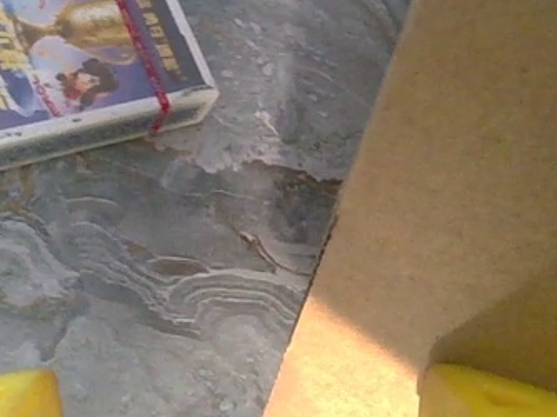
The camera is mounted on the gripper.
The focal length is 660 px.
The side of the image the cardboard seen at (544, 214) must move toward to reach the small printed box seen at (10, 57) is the left.
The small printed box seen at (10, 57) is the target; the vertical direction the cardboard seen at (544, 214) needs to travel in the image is up.
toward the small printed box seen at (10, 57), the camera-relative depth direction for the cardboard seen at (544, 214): farther
